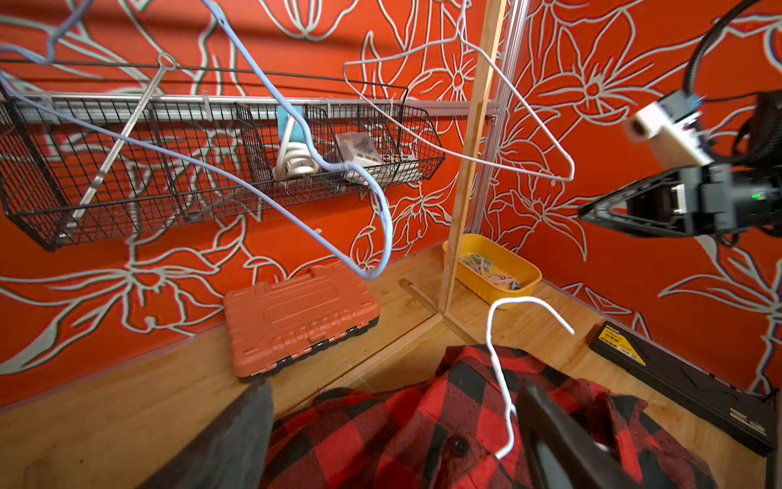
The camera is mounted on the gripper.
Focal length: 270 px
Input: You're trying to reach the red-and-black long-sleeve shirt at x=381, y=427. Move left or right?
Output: left
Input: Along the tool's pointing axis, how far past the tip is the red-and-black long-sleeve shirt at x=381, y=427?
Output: 0.101 metres
